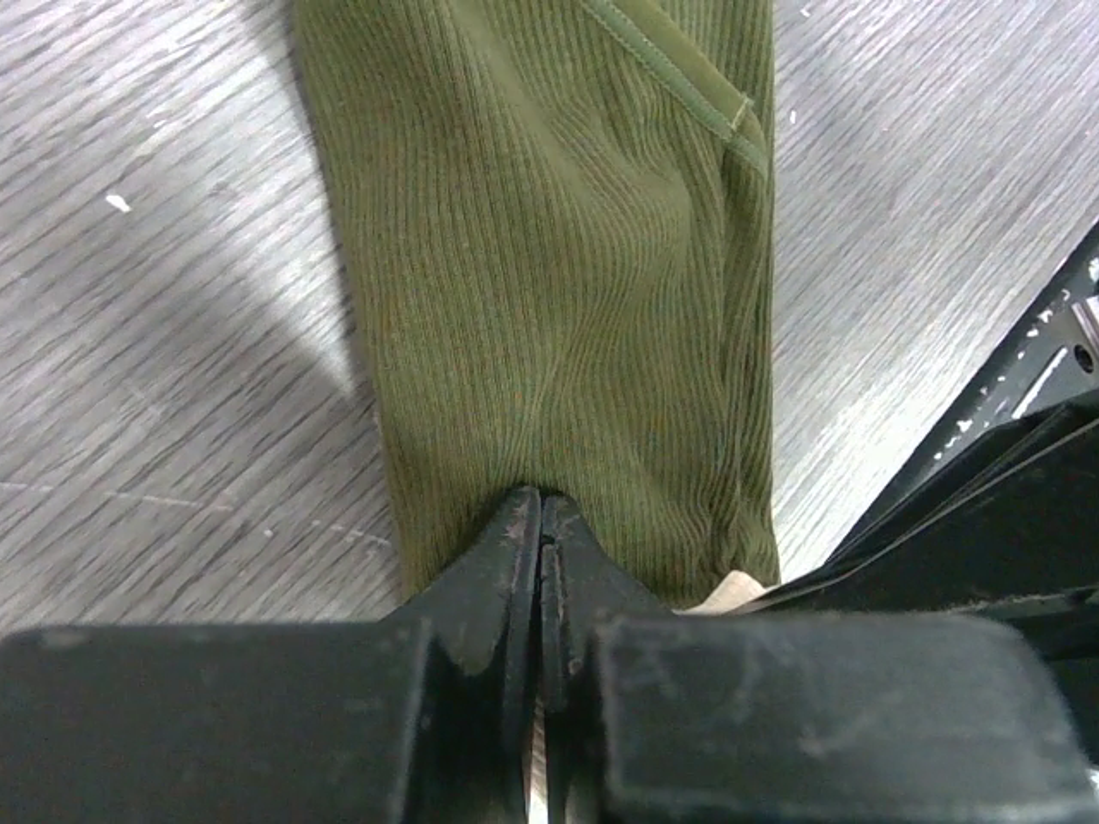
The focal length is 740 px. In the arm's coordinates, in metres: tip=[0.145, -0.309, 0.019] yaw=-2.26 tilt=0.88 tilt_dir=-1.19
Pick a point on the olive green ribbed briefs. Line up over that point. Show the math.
Olive green ribbed briefs: at (560, 258)
Spot straight below the gripper: (521, 498)
Error right in the picture: about -0.001 m
Error up in the picture: about 0.048 m
Picture right, in the arm's axes = (cos(yaw), sin(yaw)) = (cos(-2.26), sin(-2.26)) = (-0.636, -0.772)
Picture up, in the arm's axes = (-sin(yaw), cos(yaw)) = (0.772, -0.636)
Move = error right * picture right + error up * picture up = -0.001 * (-0.636, -0.772) + 0.048 * (0.772, -0.636) = (0.038, -0.030) m
New position = tip + move = (0.145, -0.309) + (0.038, -0.030) = (0.183, -0.339) m
Distance to move = sqrt(0.038^2 + (-0.030)^2) = 0.048 m
Lined up to begin with (within 0.02 m)? 0.048 >= 0.02, so no
